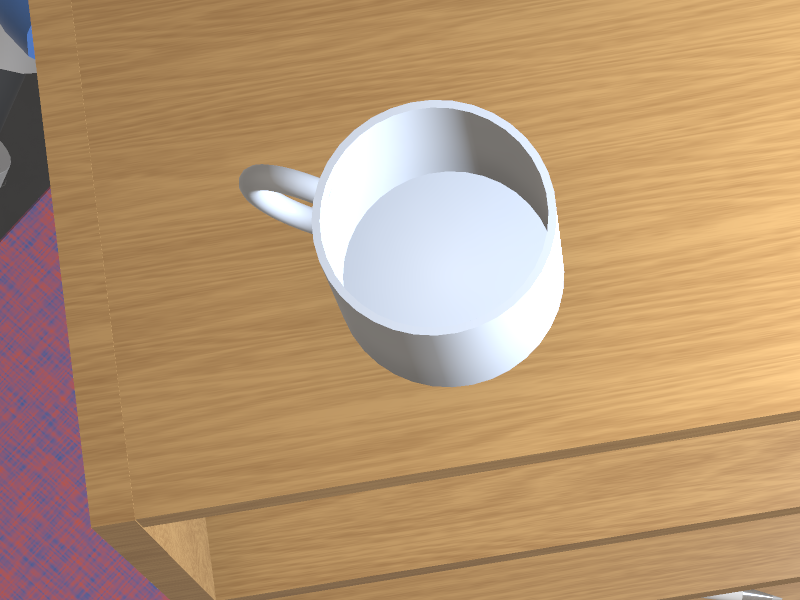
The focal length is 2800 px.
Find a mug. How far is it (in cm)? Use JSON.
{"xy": [431, 239], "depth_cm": 110.4}
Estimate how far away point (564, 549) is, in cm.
129.2
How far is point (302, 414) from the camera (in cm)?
109.5
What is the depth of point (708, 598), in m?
1.674
